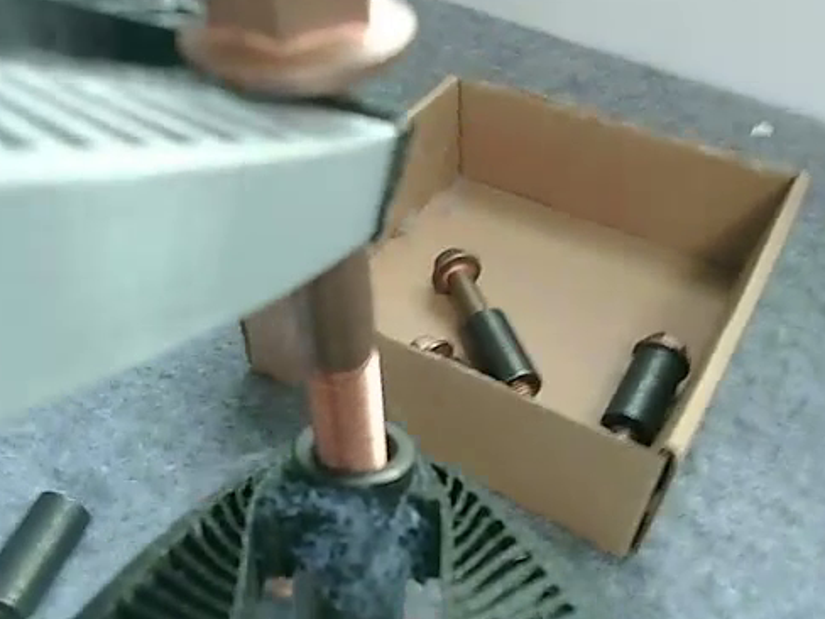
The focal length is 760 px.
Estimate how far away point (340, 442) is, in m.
0.102
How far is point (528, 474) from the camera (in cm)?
23.0
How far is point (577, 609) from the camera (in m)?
0.088
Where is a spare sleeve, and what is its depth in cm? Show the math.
Location: (31, 555)
Edge pixels: (7, 540), (57, 575)
Apparent span = √((57 - 7)² + (575 - 540)²) = 61 px
True span ≈ 1.9 cm
Distance from the camera = focal length × true span / apparent span = 760 × 1.9 / 61 = 23.7 cm
